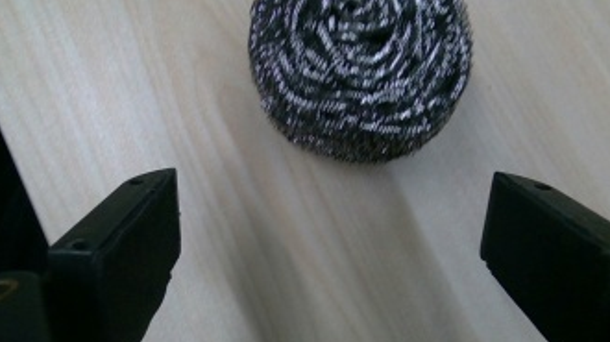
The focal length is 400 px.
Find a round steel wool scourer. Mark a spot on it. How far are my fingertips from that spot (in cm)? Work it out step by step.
Where the fingertips would meet: at (323, 184), depth ~ 11.2 cm
Round steel wool scourer: at (361, 32), depth ~ 9.2 cm
Ahead = object depth - fingertip depth = 9.2 - 11.2 = -2.0 cm
Right of the fingertips ~ 0.7 cm
Down from the fingertips ~ -3.6 cm
Distance = sqrt(ahead**2 + right**2 + down**2) = sqrt((-2.0)**2 + 0.7**2 + (-3.6)**2) = 4.2 cm
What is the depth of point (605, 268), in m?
0.061
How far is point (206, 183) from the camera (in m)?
0.130
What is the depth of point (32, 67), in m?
0.133
